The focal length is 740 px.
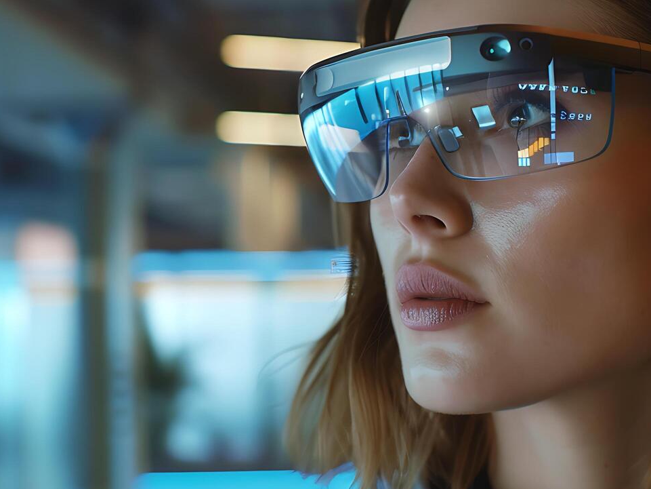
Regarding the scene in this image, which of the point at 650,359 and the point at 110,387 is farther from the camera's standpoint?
the point at 110,387

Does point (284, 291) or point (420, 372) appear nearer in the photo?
point (420, 372)

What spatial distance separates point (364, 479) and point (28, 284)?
276 inches

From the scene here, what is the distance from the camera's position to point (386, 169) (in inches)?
36.4

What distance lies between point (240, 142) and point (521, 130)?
20.5 feet

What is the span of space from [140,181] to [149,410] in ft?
7.73

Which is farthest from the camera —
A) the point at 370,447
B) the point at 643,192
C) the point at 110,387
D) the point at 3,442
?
the point at 3,442

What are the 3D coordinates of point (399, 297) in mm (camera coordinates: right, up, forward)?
(88, -63, 869)

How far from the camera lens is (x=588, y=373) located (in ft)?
2.65

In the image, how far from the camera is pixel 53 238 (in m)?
7.75

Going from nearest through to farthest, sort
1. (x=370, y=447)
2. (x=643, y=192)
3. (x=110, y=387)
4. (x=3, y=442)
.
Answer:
(x=643, y=192) → (x=370, y=447) → (x=110, y=387) → (x=3, y=442)

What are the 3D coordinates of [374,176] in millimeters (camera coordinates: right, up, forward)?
(64, 86, 937)

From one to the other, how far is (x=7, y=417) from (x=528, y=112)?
7864 millimetres

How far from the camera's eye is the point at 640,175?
81cm

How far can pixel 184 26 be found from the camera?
5.54m

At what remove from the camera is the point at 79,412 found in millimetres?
6808

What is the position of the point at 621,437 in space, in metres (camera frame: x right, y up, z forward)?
(0.38, -0.24, 0.90)

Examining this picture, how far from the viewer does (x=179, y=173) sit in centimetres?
723

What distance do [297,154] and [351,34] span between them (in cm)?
233

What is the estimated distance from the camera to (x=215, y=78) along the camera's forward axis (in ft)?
20.3

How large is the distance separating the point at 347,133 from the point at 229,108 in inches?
226

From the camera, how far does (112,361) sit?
6.27m

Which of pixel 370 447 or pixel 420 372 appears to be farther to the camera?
pixel 370 447
